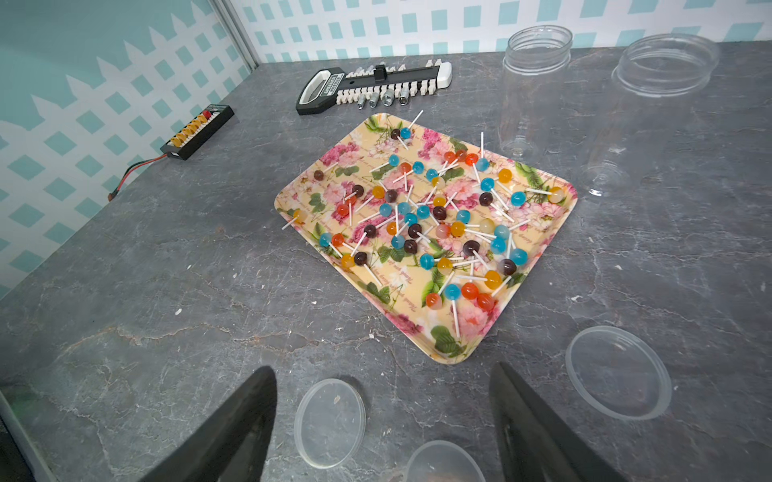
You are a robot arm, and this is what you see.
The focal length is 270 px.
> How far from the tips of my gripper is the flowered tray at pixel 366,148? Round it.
35 cm
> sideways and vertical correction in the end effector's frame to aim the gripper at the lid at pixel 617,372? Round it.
17 cm right, 8 cm down
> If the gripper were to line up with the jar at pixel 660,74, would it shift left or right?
right
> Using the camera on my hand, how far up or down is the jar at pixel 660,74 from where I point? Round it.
10 cm up
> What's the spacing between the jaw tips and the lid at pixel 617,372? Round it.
20 cm
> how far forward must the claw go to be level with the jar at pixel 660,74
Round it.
16 cm
